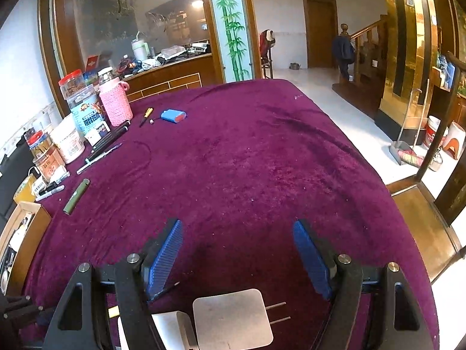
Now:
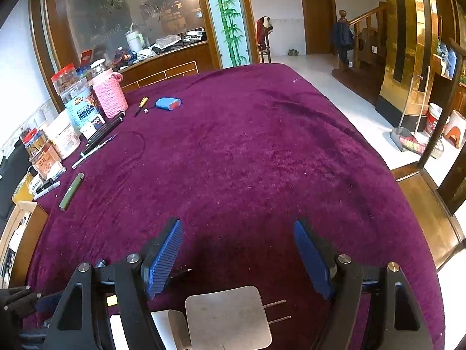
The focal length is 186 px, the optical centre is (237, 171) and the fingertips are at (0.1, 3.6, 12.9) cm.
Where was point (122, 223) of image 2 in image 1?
[129, 230]
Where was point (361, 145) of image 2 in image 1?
[358, 162]
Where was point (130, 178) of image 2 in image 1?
[136, 187]
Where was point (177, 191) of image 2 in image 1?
[183, 202]
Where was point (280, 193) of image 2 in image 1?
[281, 206]
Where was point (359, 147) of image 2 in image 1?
[356, 163]
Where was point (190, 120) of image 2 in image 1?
[195, 134]
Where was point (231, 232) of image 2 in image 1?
[235, 241]
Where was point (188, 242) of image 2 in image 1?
[194, 250]
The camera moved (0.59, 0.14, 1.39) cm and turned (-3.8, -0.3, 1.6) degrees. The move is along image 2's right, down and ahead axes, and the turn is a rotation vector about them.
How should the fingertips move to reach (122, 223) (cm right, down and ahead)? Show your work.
Match in image 1: (129, 230)
Lens distortion: too large to triangulate
Estimated depth ≈ 17.7 cm
Right of the camera ≈ -13.1 cm
Down from the camera ≈ 6.0 cm
Offset = (right, down, depth) − fingertips = (-13.1, 6.0, 17.7) − (0.1, 3.6, 12.9) = (-13.2, 2.4, 4.8) cm
Would the fingertips close on that exact spot? no
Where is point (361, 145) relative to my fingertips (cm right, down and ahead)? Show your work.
Match in image 1: (358, 162)
Lens distortion: too large to triangulate
Estimated depth ≈ 19.3 cm
Right of the camera ≈ 15.5 cm
Down from the camera ≈ -3.2 cm
Offset = (right, down, depth) − fingertips = (15.5, -3.2, 19.3) − (0.1, 3.6, 12.9) = (15.4, -6.8, 6.4) cm
Would the fingertips close on that exact spot? no
